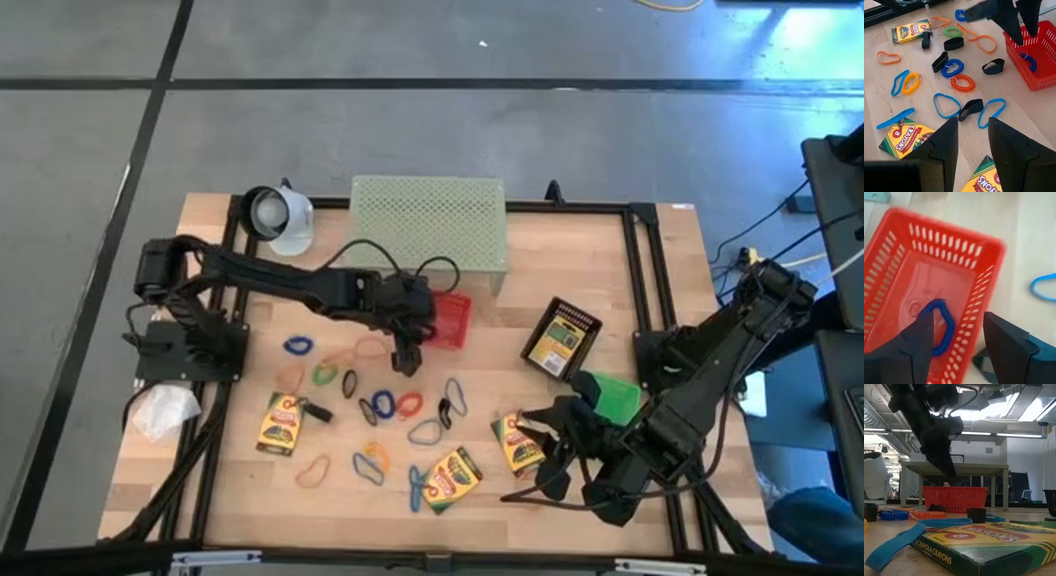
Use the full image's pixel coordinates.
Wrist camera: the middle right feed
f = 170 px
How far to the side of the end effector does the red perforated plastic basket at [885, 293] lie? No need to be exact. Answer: The TCP must translate sideways to align with the red perforated plastic basket at [885, 293], by 7 cm left.
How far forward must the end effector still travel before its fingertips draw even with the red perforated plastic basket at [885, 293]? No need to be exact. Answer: The red perforated plastic basket at [885, 293] lies ahead of the gripper tips, along the gripper axis, by 8 cm.
